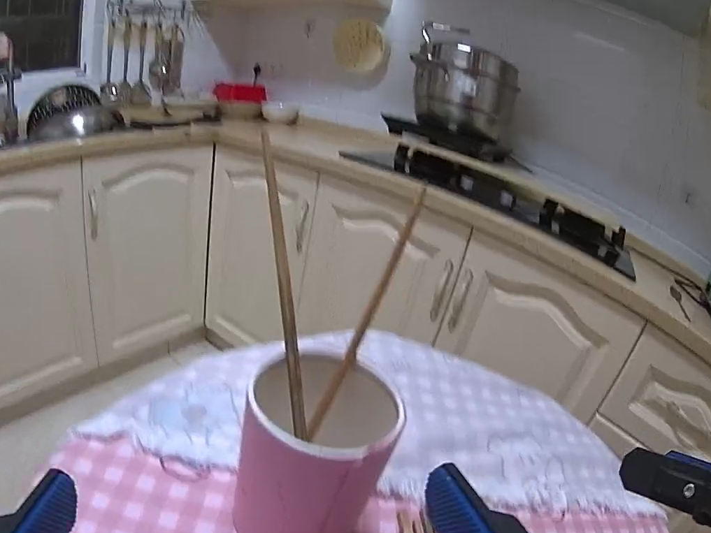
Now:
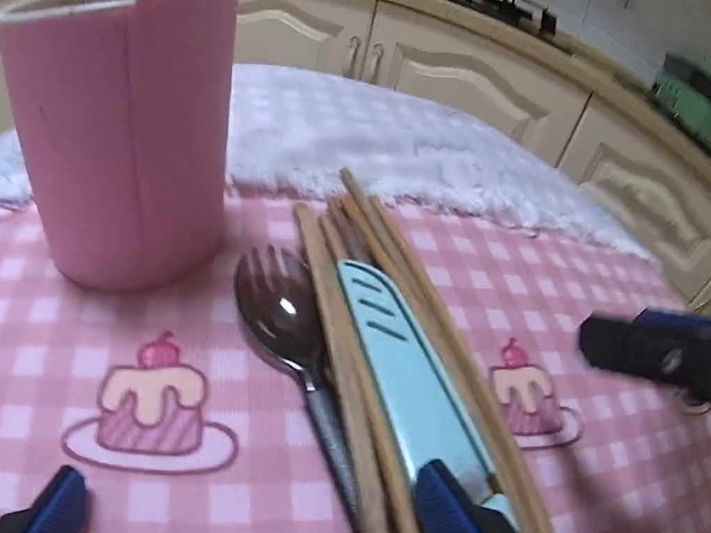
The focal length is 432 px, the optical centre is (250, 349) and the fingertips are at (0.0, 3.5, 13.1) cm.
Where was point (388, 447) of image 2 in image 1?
out of view
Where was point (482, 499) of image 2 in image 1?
out of view
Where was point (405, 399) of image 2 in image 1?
out of view
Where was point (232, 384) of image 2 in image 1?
out of view
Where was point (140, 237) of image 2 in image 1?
out of view
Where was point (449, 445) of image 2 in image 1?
out of view
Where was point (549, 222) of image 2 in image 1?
[575, 504]
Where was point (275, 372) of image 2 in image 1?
out of view
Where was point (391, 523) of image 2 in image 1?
out of view
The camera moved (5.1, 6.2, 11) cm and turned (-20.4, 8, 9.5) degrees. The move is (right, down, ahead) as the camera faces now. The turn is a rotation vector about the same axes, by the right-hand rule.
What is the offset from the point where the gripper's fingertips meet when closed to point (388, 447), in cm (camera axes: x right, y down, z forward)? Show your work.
In image 1: out of view, so can't triangulate
Estimated depth: about 12.4 cm
Right of the camera: about 4.2 cm
Down from the camera: about 3.0 cm
Offset = (right, down, depth) - fingertips = (4.2, 3.0, 12.4) - (0.0, 3.5, 13.1) = (4.2, -0.5, -0.7) cm
Between the fingers? maybe
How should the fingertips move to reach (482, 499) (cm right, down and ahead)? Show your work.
In image 1: out of view, so can't triangulate
Estimated depth: about 11.3 cm
Right of the camera: about 7.2 cm
Down from the camera: about 4.6 cm
Offset = (right, down, depth) - fingertips = (7.2, 4.6, 11.3) - (0.0, 3.5, 13.1) = (7.2, 1.1, -1.8) cm
Between the fingers? no
